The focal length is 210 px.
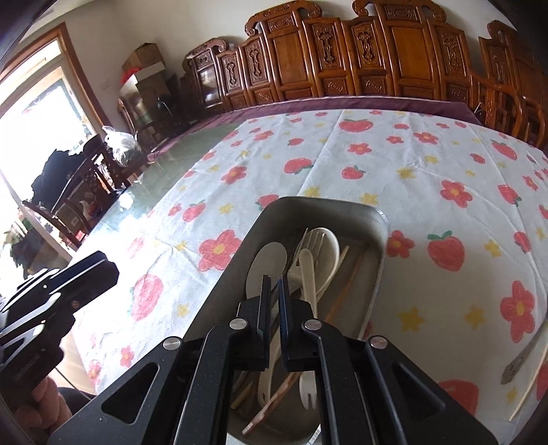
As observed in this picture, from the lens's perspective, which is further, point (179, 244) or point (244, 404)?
point (179, 244)

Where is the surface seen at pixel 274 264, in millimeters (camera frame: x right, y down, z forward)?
(2, 34, 210)

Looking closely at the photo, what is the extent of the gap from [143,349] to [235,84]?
61.86 inches

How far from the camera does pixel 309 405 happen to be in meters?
0.125

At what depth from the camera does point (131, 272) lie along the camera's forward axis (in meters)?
0.308

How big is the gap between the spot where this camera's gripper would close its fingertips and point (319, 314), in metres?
0.075

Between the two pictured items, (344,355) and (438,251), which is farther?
(438,251)

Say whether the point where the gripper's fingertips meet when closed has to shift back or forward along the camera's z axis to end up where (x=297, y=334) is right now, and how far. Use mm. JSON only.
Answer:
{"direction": "back", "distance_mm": 52}

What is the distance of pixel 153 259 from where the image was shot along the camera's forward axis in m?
0.311

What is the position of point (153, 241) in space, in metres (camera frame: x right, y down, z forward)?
(-0.220, 0.019, 0.346)

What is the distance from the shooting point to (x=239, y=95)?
4.164ft

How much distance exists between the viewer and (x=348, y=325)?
16.3 centimetres

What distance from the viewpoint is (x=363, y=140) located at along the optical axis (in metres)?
0.352

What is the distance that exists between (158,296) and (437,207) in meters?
0.391

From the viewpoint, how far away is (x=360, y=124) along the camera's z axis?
40.1cm

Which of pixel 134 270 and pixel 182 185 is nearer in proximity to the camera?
pixel 134 270

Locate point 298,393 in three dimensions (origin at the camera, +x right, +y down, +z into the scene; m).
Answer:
(0.021, 0.134, 0.136)

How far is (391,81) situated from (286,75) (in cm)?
62.2

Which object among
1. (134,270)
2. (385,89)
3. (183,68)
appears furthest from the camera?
(183,68)

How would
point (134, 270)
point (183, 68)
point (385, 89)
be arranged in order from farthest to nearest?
1. point (183, 68)
2. point (385, 89)
3. point (134, 270)

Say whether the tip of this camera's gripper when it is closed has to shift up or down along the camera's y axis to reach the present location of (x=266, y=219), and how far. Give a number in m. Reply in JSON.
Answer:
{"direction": "up", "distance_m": 0.048}

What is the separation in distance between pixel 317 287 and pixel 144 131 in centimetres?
176.3

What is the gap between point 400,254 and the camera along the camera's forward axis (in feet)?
0.623

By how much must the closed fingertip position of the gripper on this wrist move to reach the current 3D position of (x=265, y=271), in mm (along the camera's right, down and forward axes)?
(-8, 4, 79)

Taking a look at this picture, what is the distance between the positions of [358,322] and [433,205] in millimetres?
179

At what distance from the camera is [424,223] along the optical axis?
0.201 metres

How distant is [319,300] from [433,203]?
0.632 feet
